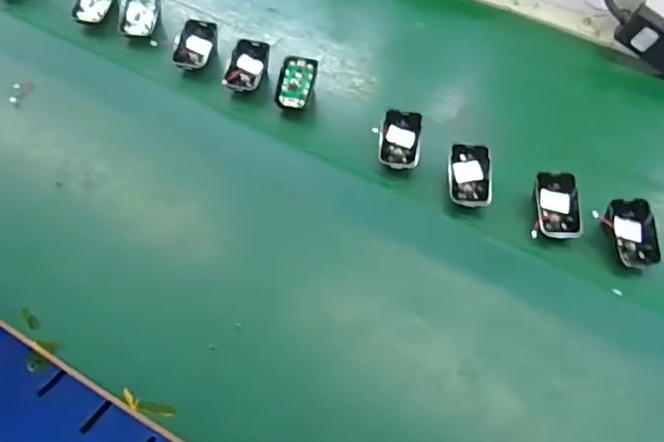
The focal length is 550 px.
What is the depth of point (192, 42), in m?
0.676
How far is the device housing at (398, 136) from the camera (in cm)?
61.9
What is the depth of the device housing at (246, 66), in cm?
67.9
